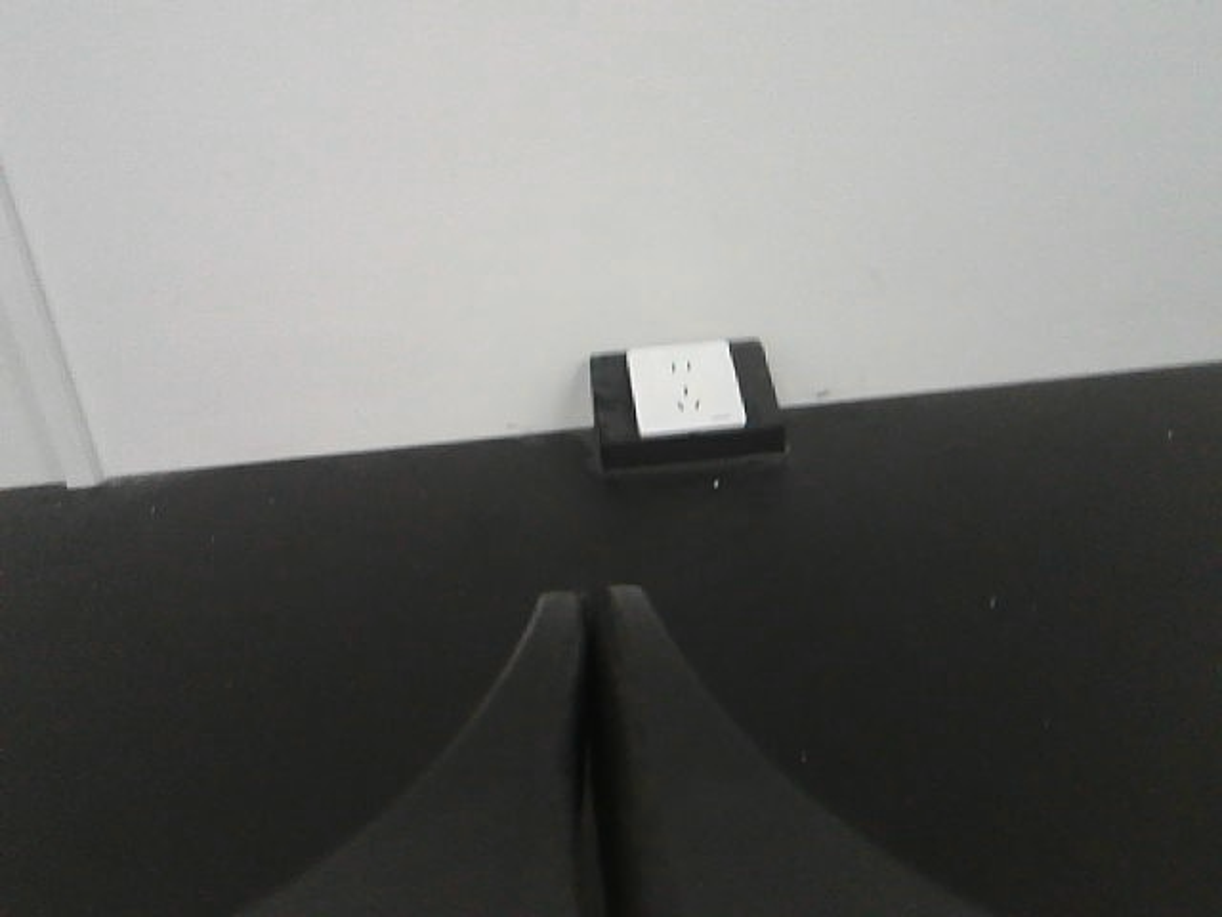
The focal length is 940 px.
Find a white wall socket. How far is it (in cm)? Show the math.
Position in the image: (684, 383)
Edge pixels: (632, 394), (738, 382)
Apparent span = √((738 − 632)² + (394 − 382)²) = 107 px
Real span ≈ 8.7 cm
Depth = focal length × real span / apparent span = 940 × 8.7 / 107 = 76.4 cm
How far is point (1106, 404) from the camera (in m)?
0.78
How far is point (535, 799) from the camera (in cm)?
7.2
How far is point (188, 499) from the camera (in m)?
0.76
